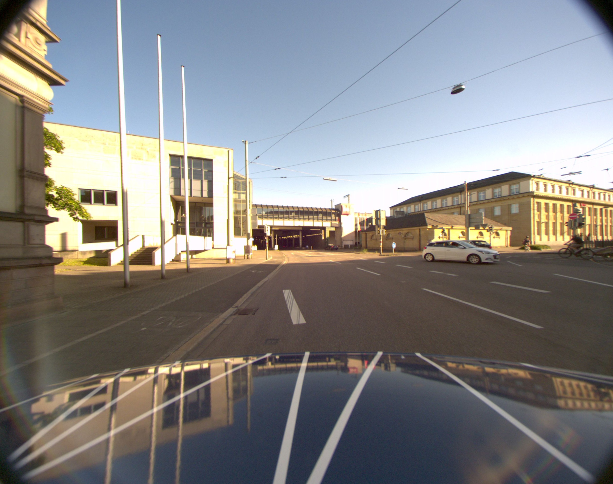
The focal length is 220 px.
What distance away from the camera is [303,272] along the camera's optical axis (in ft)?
39.5

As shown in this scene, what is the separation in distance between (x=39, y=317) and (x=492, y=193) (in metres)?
62.4

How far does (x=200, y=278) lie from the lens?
9910 millimetres

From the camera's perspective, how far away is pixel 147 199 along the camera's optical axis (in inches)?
779

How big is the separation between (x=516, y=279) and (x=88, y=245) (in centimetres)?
2850

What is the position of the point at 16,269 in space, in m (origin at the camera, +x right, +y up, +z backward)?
(-5.34, -0.46, -3.96)

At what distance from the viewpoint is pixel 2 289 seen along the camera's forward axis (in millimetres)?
3815

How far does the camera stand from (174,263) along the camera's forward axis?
655 inches

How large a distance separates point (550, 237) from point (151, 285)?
2517 inches

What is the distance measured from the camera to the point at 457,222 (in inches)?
1347

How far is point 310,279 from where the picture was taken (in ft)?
32.1

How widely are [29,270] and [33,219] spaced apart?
102 cm

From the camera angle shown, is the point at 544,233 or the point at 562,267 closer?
the point at 562,267

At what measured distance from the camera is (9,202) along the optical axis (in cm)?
402

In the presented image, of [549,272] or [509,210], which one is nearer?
[549,272]

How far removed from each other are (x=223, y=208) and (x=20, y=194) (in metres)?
18.6

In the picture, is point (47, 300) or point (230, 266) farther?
point (230, 266)

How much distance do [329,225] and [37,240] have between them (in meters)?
49.6

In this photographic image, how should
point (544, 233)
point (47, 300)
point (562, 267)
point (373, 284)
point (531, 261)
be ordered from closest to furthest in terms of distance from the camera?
point (47, 300)
point (373, 284)
point (562, 267)
point (531, 261)
point (544, 233)

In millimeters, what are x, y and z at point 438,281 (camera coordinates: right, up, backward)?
(5091, -1429, -8382)

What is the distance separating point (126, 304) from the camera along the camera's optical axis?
5.77m

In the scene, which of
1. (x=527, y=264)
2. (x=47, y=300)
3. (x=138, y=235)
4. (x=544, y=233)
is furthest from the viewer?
(x=544, y=233)

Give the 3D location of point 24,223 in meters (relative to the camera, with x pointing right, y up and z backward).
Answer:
(-5.41, 0.40, -4.12)
